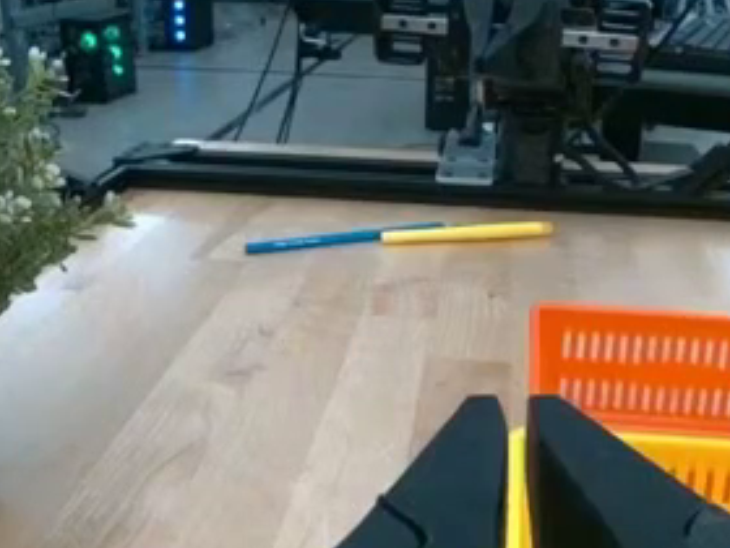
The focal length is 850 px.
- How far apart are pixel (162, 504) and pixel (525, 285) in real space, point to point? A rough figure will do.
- ~12 in.
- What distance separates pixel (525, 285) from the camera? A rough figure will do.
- ~23 in.
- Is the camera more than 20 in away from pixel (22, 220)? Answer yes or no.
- No.
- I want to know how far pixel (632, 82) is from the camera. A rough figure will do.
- ~22 in.
